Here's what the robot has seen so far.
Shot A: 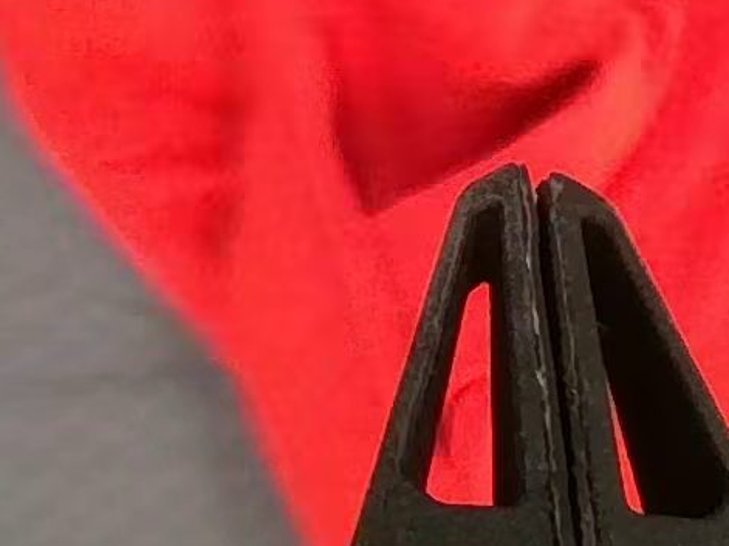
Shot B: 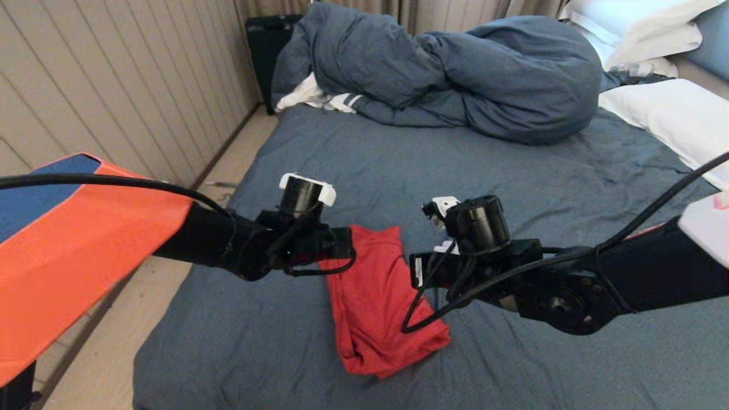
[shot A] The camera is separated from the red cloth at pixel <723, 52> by 21.4 centimetres.
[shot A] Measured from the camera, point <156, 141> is 19.9 centimetres away.
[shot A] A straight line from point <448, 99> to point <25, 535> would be 11.9 centimetres long.
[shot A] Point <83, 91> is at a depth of 19.6 centimetres.
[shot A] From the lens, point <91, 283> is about 20.4 centimetres away.
